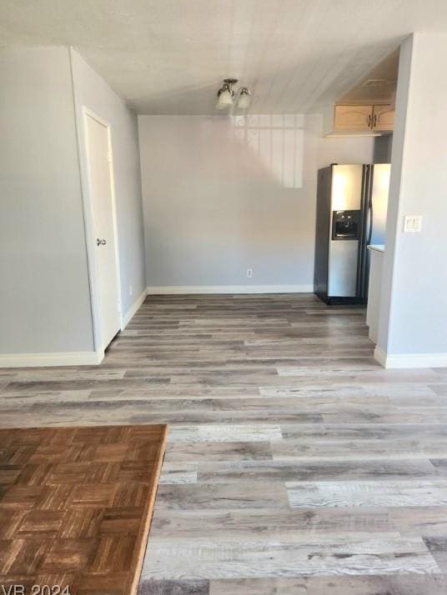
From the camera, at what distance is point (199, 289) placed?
224 inches

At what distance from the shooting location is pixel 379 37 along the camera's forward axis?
8.54ft

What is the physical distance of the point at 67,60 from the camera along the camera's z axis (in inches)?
110

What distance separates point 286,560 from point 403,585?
0.42 m

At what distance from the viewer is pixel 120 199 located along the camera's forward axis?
13.6 feet

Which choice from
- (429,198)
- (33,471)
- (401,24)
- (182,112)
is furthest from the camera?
(182,112)

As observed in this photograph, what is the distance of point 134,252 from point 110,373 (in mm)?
2088

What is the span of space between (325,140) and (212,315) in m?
2.83

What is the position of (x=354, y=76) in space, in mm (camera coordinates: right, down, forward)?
(1191, -2009, 3500)

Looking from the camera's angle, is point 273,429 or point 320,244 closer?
point 273,429

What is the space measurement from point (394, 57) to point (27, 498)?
3799 mm

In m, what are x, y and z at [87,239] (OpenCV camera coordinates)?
(-1.08, -0.46, 3.12)

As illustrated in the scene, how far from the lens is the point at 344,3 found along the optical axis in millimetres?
2138

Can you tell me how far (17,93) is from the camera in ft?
9.34

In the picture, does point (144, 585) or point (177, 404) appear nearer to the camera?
point (144, 585)

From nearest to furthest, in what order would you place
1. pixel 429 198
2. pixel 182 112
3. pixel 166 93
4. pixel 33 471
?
pixel 33 471, pixel 429 198, pixel 166 93, pixel 182 112

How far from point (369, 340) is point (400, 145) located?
181 cm

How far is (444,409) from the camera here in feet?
8.43

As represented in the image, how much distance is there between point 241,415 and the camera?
253cm

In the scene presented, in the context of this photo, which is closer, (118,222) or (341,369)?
(341,369)

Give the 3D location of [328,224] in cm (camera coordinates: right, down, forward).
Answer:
(131, -91, 482)

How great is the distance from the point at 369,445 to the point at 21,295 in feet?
9.09

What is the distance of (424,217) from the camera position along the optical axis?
2.92 meters
